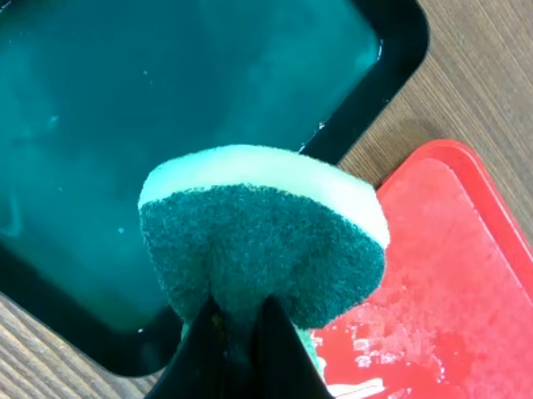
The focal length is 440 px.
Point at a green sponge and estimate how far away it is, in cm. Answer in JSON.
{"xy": [265, 225], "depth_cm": 7.7}
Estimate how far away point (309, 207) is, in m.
0.07
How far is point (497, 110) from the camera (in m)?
0.35
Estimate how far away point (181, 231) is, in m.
0.08
